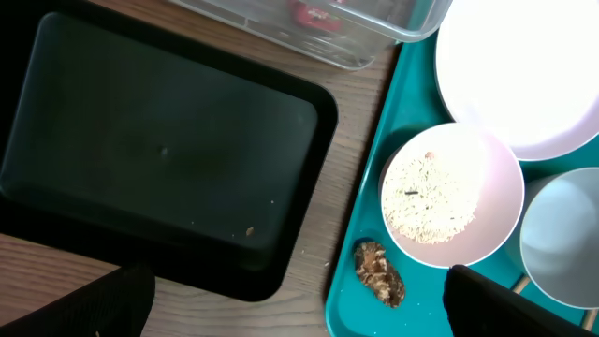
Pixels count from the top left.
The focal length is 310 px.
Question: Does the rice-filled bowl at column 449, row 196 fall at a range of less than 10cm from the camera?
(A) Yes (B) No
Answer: (B)

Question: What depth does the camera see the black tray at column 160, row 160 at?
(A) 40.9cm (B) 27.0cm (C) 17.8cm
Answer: (B)

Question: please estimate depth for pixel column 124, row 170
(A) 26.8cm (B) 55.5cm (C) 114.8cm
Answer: (A)

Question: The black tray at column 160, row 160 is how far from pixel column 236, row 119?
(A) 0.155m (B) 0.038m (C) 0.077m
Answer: (C)

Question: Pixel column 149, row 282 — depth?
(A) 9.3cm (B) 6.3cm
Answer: (A)

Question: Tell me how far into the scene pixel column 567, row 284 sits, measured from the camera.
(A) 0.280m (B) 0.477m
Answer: (A)

